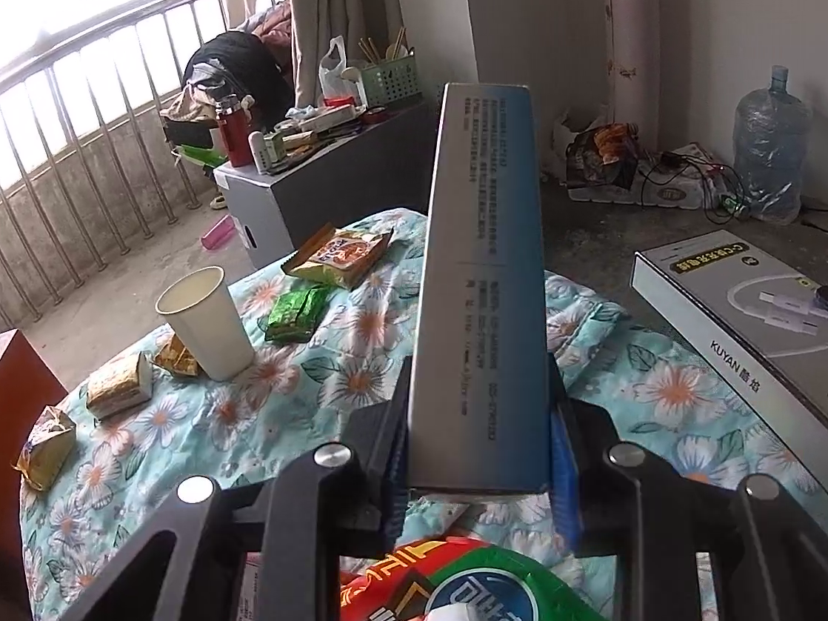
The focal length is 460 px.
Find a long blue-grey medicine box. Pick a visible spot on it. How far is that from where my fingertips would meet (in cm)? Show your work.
Where the fingertips would meet: pixel (469, 378), depth ~ 13.1 cm
Long blue-grey medicine box: pixel (483, 274), depth ~ 11.0 cm
Ahead = object depth - fingertip depth = 11.0 - 13.1 = -2.1 cm
Right of the fingertips ~ 0.3 cm
Down from the fingertips ~ -3.1 cm
Distance = sqrt(ahead**2 + right**2 + down**2) = sqrt((-2.1)**2 + 0.3**2 + (-3.1)**2) = 3.8 cm
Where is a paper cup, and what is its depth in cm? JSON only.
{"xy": [205, 322], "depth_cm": 32.5}
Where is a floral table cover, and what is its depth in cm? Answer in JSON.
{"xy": [338, 378], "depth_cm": 34.0}
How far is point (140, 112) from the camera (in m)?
1.623
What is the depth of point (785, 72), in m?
1.063
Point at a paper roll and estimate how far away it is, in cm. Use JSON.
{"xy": [635, 37], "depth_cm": 125.7}
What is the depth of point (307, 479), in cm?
6.7
